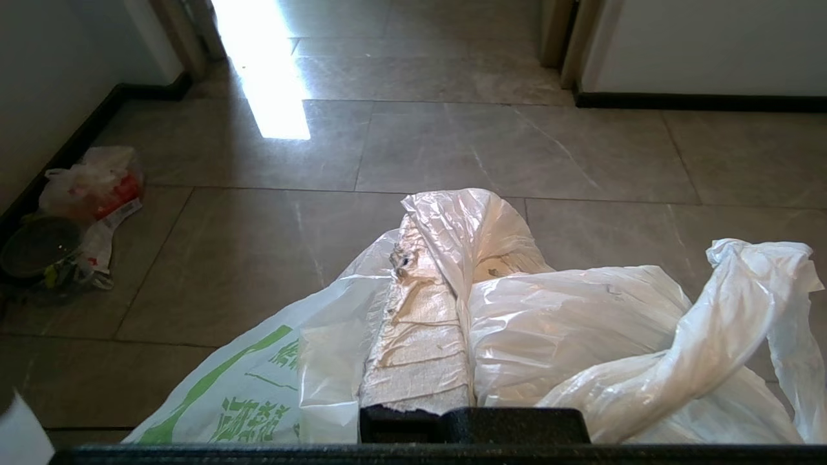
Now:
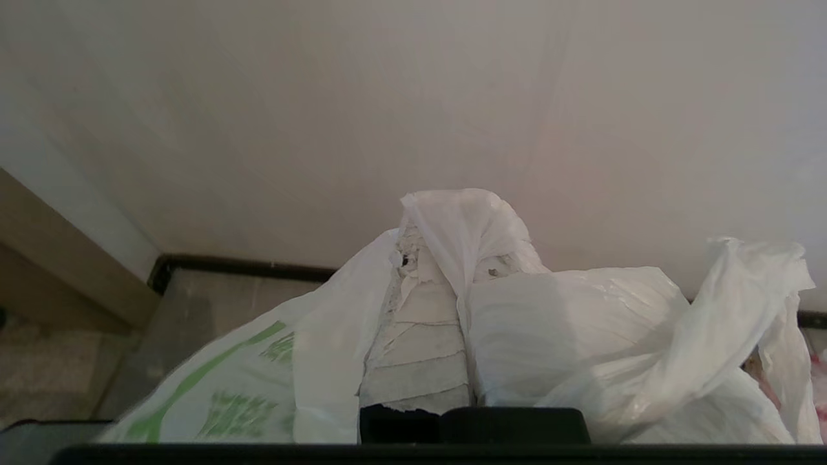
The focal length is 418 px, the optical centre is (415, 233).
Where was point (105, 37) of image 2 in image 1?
out of view
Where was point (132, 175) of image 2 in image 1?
out of view
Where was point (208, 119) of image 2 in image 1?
out of view
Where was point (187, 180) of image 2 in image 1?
out of view
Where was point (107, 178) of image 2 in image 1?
out of view
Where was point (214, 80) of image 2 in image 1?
out of view
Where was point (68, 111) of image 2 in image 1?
out of view
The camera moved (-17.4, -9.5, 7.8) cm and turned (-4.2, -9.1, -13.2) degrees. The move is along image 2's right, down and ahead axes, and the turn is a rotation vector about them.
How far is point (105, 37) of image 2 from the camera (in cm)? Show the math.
In image 1: out of view, so can't triangulate
Depth ≈ 41.8 cm
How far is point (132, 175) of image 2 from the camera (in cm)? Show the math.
In image 1: out of view, so can't triangulate
Depth ≈ 61.1 cm
